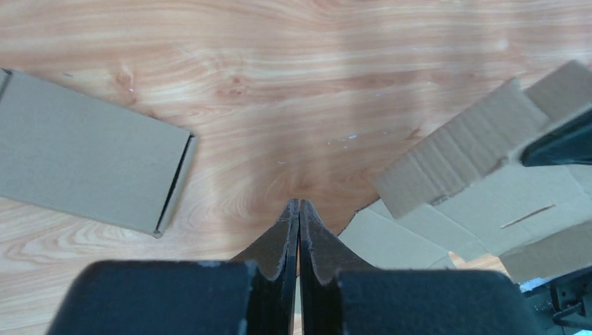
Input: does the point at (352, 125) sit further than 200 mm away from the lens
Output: Yes.
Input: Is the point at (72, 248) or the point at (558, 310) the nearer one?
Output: point at (72, 248)
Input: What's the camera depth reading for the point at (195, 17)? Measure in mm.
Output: 265
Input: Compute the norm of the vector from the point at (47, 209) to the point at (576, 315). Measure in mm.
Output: 585
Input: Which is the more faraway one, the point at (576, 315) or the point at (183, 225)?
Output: point at (576, 315)
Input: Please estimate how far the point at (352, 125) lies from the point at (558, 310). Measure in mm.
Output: 358
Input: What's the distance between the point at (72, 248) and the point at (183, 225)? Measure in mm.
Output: 84
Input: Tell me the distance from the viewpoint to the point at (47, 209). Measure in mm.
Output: 230
